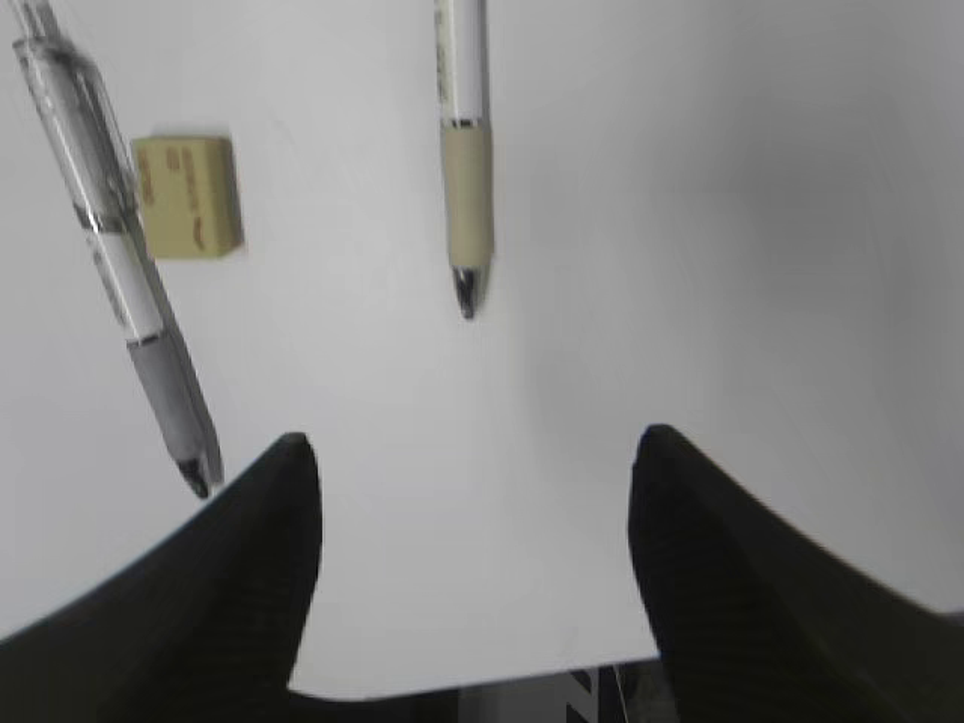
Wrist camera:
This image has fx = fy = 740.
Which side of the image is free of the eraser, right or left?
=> right
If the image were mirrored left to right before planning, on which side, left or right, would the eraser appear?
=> right
